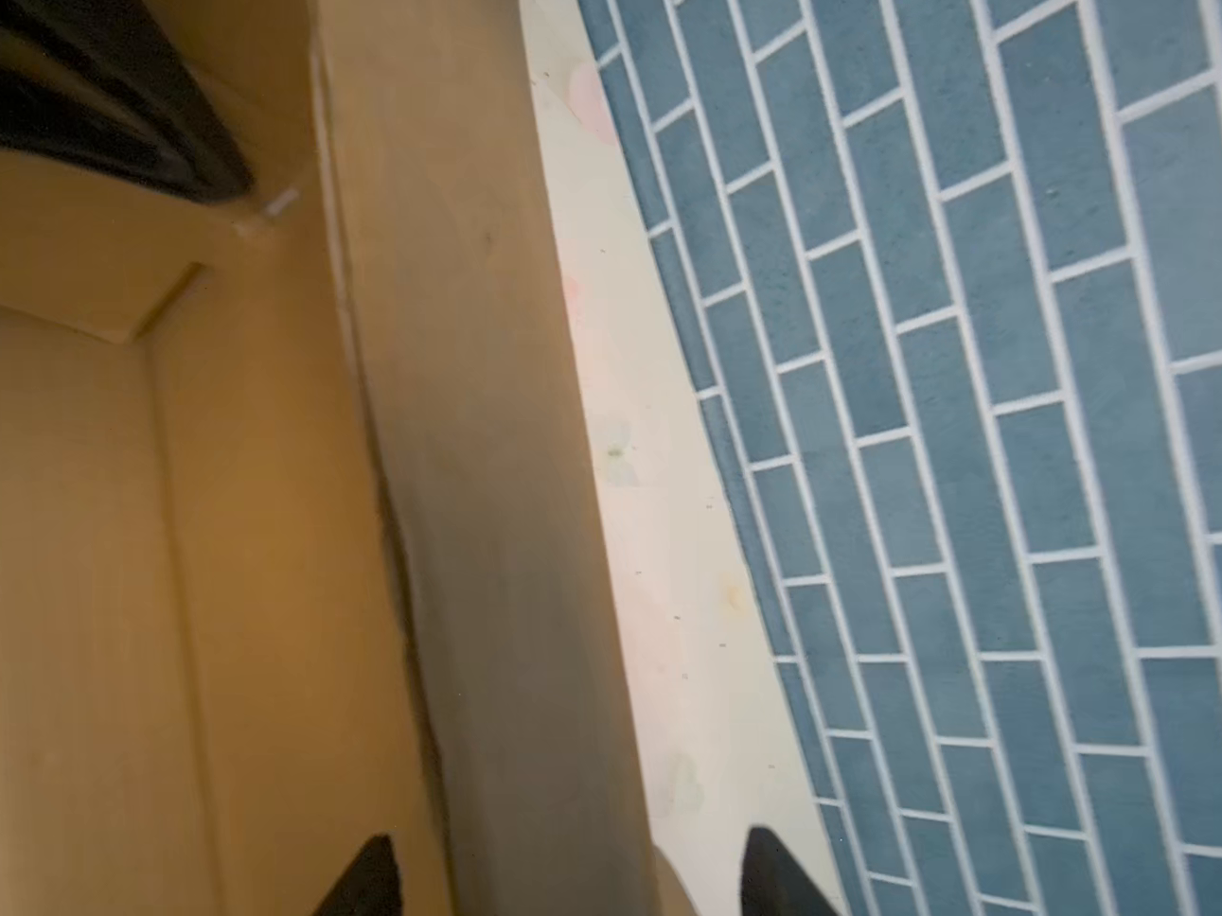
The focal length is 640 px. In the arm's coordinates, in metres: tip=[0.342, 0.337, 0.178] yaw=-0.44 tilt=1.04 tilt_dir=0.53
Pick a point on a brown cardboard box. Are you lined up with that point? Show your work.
Brown cardboard box: at (127, 589)
Spot straight below the gripper: (215, 798)
Offset right in the image ~ -0.034 m
Offset up in the image ~ 0.056 m
Image right, in the arm's axes = (cos(yaw), sin(yaw)) = (cos(-0.44), sin(-0.44)) = (0.905, -0.426)
Image up, in the arm's axes = (-sin(yaw), cos(yaw)) = (0.426, 0.905)
Move = offset right * image right + offset up * image up = -0.034 * (0.905, -0.426) + 0.056 * (0.426, 0.905) = (-0.007, 0.065) m
Target = tip + move = (0.342, 0.337) + (-0.007, 0.065) = (0.335, 0.402) m
Distance to move = sqrt((-0.007)**2 + 0.065**2) = 0.065 m
Lined up (within 0.02 m)? 0.065 >= 0.02, so no
